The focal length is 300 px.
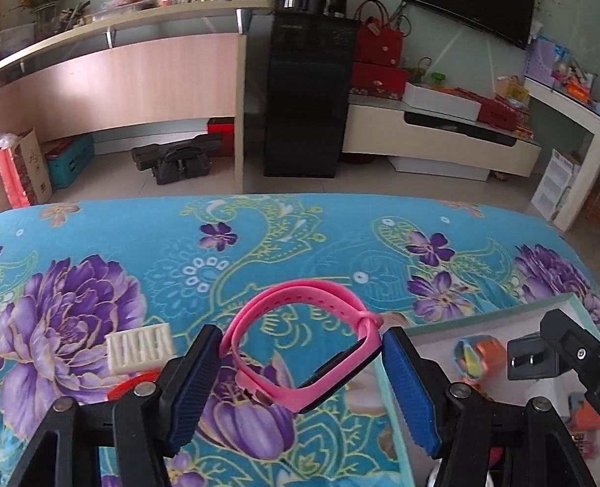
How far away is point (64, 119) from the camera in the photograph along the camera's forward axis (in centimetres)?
105.6

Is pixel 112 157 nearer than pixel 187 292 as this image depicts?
No

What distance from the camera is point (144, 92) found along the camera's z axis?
1.092 metres

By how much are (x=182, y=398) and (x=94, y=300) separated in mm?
244

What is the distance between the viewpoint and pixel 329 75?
1.025 m

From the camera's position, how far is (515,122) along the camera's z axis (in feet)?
4.481

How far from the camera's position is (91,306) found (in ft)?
0.782

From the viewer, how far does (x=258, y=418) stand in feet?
0.624

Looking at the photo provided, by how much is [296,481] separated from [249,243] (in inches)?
9.17

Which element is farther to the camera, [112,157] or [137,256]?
[112,157]

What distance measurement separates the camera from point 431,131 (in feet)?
4.099

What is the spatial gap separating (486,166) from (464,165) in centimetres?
16.8

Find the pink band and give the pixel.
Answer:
[304,345]

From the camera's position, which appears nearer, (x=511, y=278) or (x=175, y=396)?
(x=175, y=396)

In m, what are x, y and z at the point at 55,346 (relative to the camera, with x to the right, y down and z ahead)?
(-0.225, 0.093, 0.196)

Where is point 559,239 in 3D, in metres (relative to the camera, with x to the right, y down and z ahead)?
(0.479, -0.011, 0.403)

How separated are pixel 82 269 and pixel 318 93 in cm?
106.5

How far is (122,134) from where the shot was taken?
1352 millimetres
